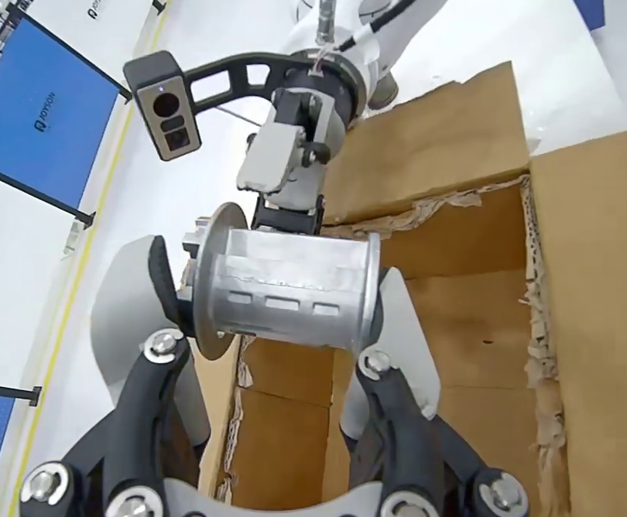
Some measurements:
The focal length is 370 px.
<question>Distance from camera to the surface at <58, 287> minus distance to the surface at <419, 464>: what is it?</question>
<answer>by 105.8 in</answer>
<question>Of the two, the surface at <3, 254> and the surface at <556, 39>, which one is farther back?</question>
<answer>I think the surface at <3, 254>.</answer>
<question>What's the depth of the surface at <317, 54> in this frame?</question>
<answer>The surface at <317, 54> sits about 10.1 in away.</answer>
